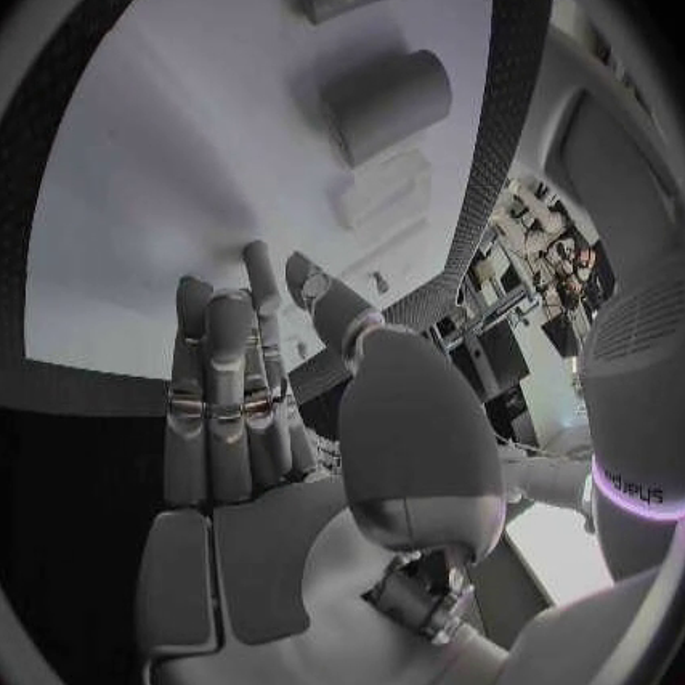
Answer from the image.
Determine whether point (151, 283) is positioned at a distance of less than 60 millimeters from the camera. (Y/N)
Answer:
N
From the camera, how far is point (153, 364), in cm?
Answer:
It's about 16.9 centimeters away.
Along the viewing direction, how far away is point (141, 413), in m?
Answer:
Point (141, 413) sits about 0.231 meters away.
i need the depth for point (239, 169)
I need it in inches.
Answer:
3.6 inches or so.
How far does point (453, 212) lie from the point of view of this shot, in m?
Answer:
The depth is 0.212 meters.
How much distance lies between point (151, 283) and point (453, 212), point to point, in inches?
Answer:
roughly 11.4 inches
